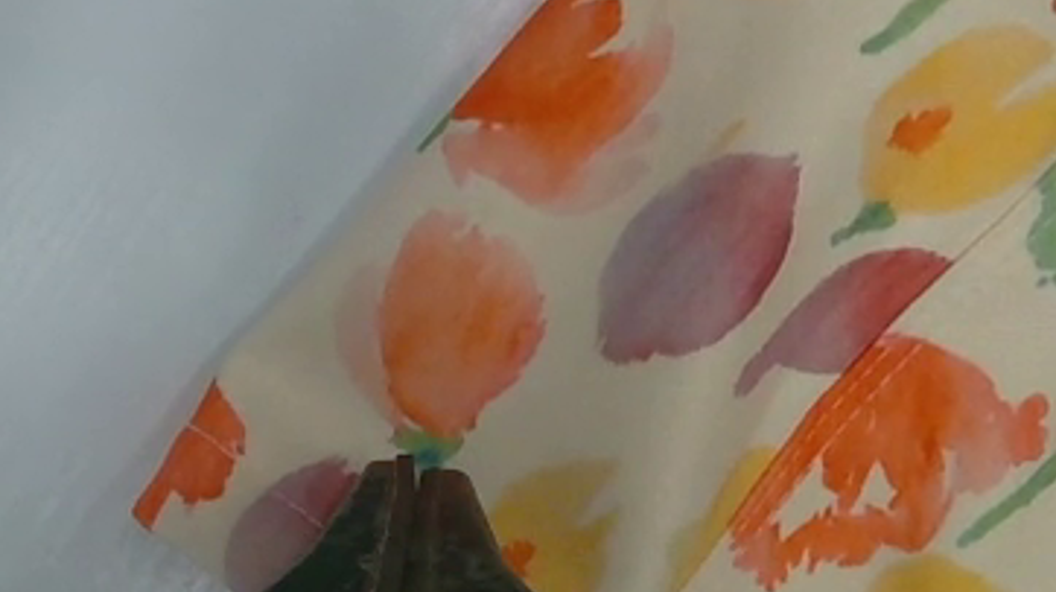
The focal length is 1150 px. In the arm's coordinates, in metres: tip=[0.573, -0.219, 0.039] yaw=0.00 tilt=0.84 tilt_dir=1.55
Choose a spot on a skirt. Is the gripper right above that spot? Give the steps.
Skirt: at (923, 228)
Going straight down, the gripper lands at: (419, 475)
Gap right in the picture ~ 0.068 m
Gap up in the picture ~ 0.033 m
Picture right, in the arm's axes = (cos(yaw), sin(yaw)) = (cos(0.00), sin(0.00)) = (1.000, 0.000)
Picture up, in the arm's axes = (-sin(yaw), cos(yaw)) = (0.000, 1.000)
Move = gap right * picture right + gap up * picture up = 0.068 * (1.000, 0.000) + 0.033 * (0.000, 1.000) = (0.068, 0.033) m
Target = tip + move = (0.573, -0.219) + (0.068, 0.033) = (0.641, -0.186) m
Distance to move = sqrt(0.068**2 + 0.033**2) = 0.076 m
Lined up (within 0.02 m)? 0.076 >= 0.02, so no
